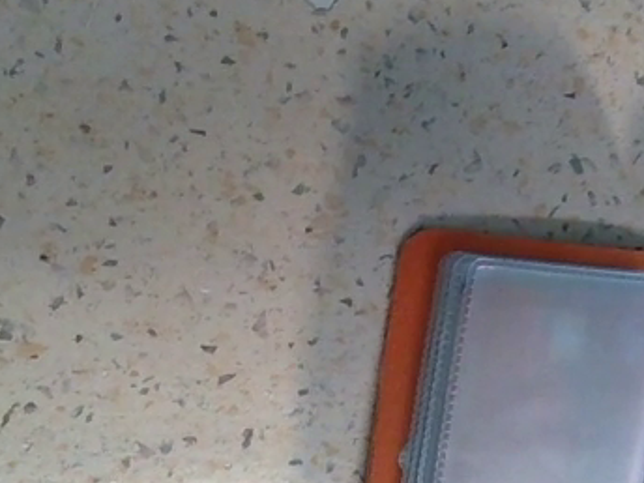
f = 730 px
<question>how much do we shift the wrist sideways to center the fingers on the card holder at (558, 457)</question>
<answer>6 centimeters to the right</answer>
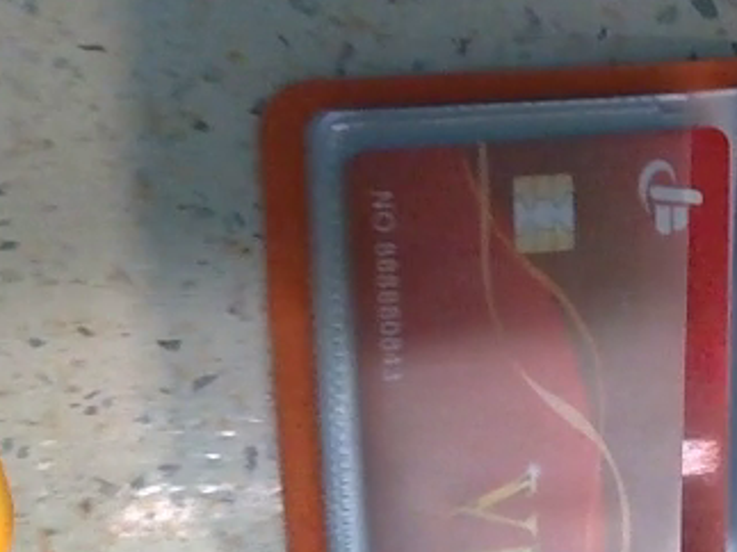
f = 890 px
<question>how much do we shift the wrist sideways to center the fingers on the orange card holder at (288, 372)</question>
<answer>2 centimeters to the left</answer>
